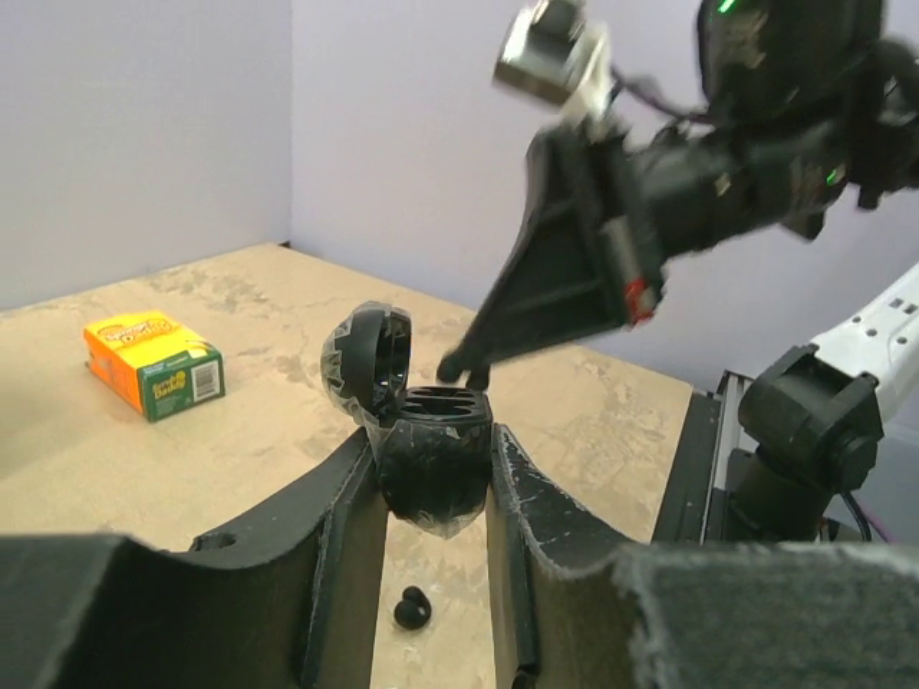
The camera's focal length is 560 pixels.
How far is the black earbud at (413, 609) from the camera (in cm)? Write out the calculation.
Actual size ≈ 2.3 cm
Endpoints: (404, 627), (423, 593)
Apparent size = sqrt((423 - 404)^2 + (627 - 593)^2) = 39 px
Distance = focal length * actual size / apparent size = 560 * 2.3 / 39 = 33.0 cm
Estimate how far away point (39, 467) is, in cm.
41.7
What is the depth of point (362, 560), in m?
0.10
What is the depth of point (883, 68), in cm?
25.1
